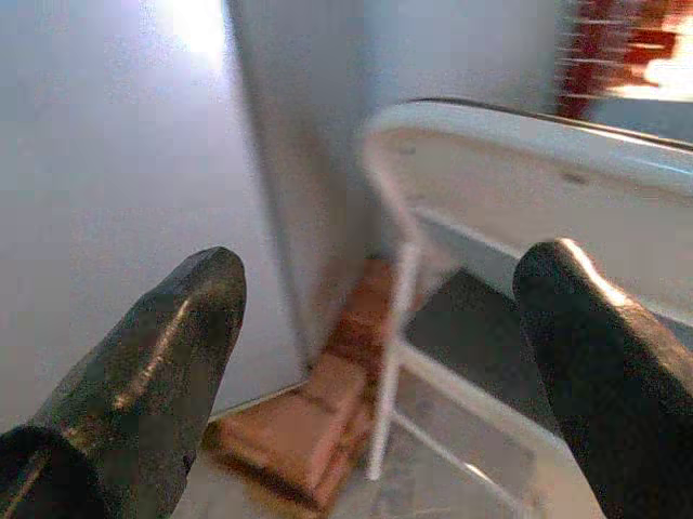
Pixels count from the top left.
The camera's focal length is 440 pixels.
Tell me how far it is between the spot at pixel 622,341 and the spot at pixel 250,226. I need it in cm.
48.7 cm
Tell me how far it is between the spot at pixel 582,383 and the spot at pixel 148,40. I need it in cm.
46.1 cm
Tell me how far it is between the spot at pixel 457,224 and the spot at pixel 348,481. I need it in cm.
62.1 cm
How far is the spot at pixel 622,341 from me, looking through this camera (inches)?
2.6 in
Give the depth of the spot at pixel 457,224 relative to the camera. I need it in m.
0.427 m
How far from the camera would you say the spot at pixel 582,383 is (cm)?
7.5 cm
